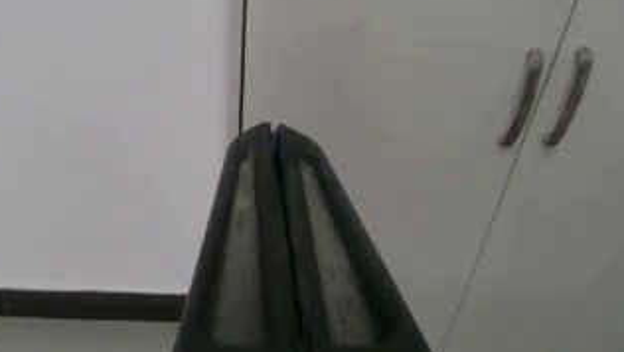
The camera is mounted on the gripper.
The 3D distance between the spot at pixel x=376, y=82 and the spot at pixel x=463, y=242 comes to 0.21 m.
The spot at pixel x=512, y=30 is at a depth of 0.49 m.
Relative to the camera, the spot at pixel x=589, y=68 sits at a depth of 0.51 m.
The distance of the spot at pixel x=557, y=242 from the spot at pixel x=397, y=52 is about 0.27 m.
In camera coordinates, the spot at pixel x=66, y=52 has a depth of 0.75 m.
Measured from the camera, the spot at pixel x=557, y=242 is 0.64 m away.
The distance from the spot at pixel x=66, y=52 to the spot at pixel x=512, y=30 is 0.51 m.
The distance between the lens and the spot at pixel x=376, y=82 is 0.50 m.
